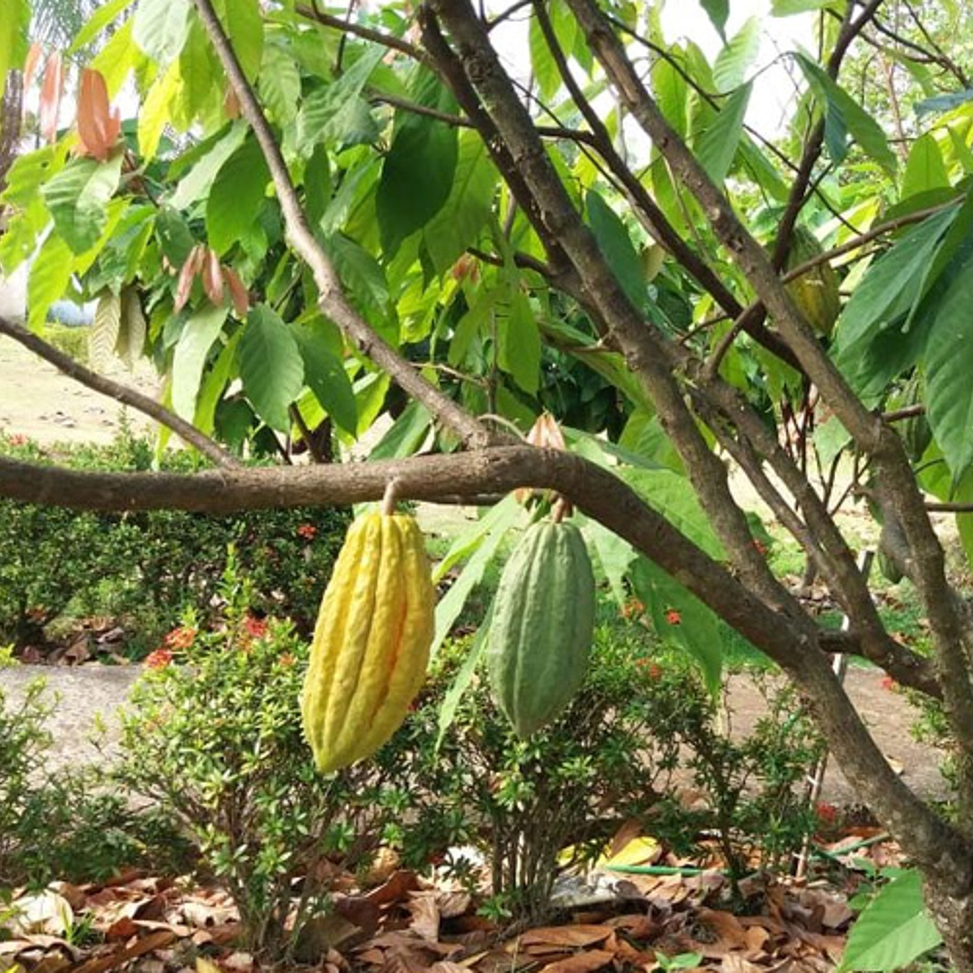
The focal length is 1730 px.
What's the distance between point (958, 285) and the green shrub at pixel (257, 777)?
~174 centimeters
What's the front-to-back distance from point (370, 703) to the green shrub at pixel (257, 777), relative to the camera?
~158 centimeters
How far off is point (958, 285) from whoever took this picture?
~136 centimeters
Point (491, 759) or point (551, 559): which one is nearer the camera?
point (551, 559)
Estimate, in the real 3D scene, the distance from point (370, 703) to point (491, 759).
~181 centimeters
